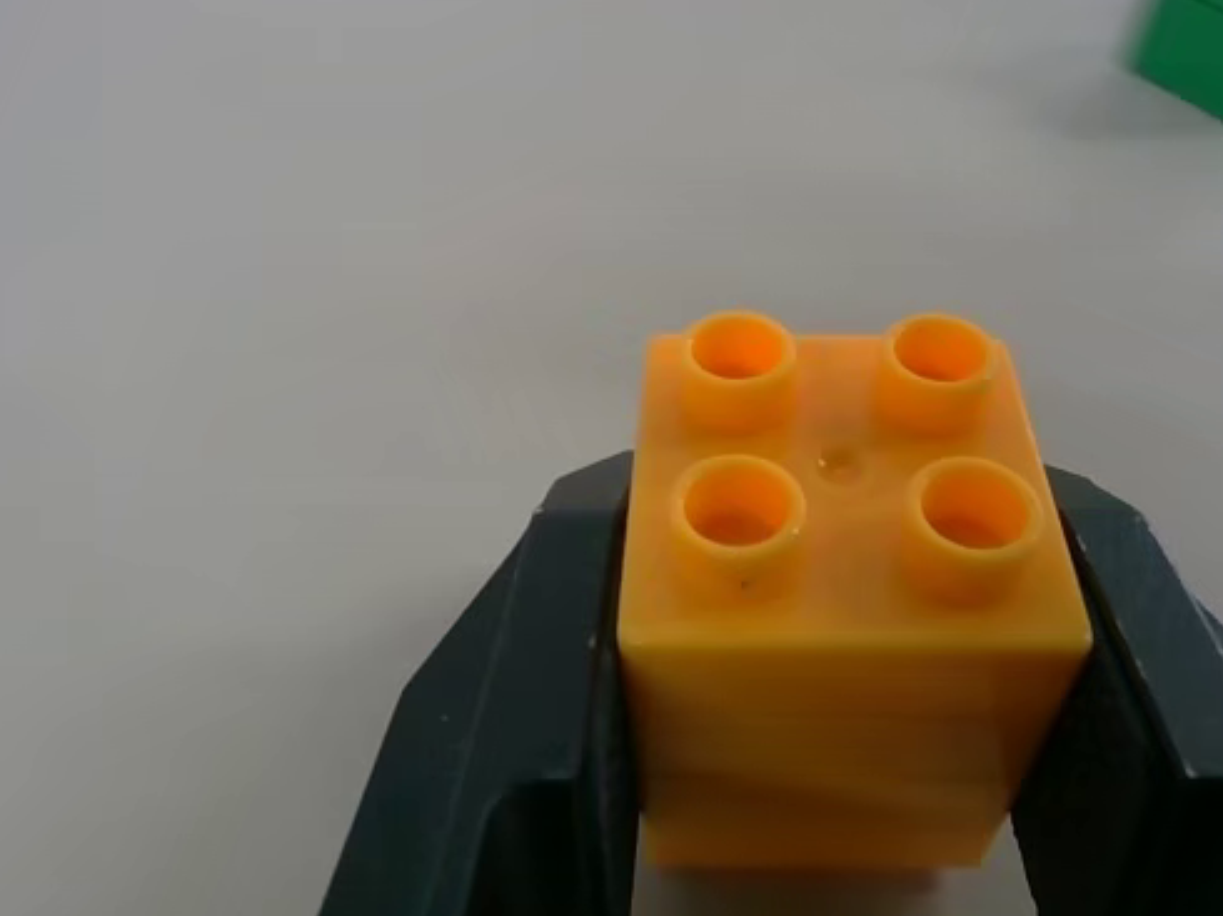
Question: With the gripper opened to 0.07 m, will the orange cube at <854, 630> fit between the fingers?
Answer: Yep

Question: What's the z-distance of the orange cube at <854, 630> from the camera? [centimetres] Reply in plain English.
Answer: The distance between the lens and the orange cube at <854, 630> is 6.5 cm.

